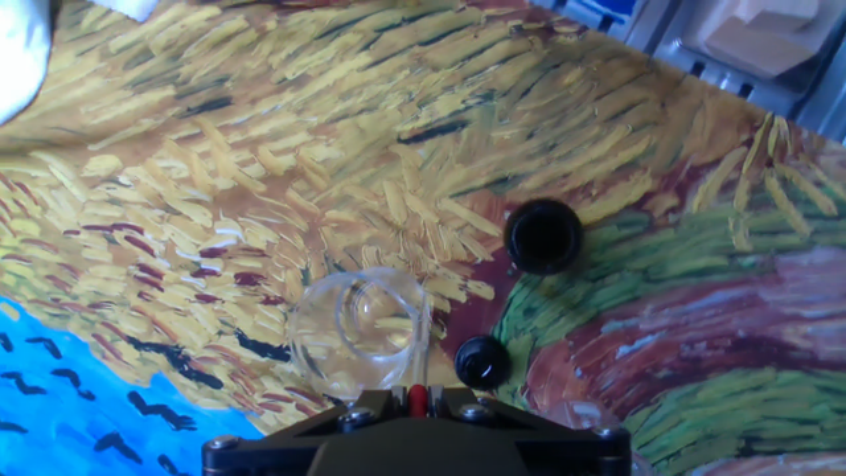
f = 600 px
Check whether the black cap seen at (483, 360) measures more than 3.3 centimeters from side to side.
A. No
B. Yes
B
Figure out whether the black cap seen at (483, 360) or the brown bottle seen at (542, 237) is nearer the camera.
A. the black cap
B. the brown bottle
B
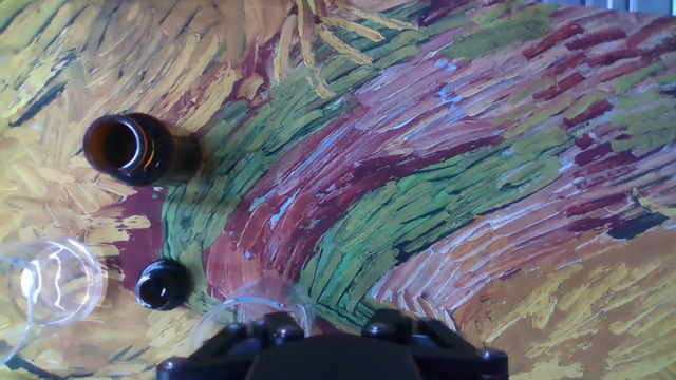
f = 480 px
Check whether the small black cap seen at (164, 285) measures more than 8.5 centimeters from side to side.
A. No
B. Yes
A
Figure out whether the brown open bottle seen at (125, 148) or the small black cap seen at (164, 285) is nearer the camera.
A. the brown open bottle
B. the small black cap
A
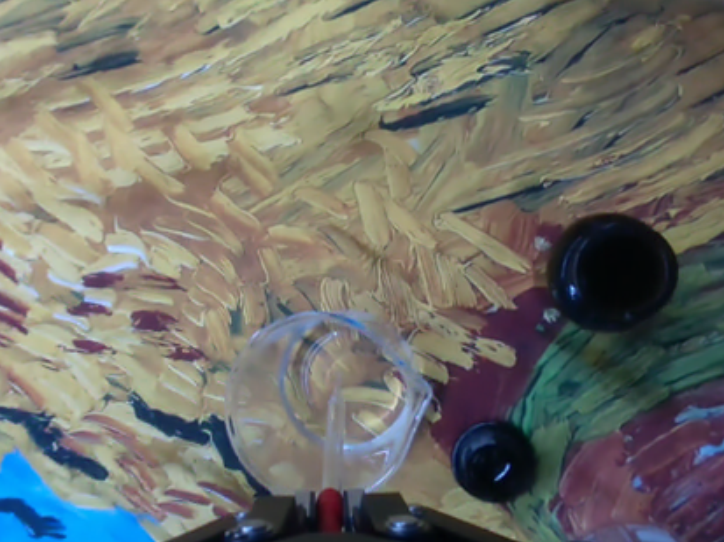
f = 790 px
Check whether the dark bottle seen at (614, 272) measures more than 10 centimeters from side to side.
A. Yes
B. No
B
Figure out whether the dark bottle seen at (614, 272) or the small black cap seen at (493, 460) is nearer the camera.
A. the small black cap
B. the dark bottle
B
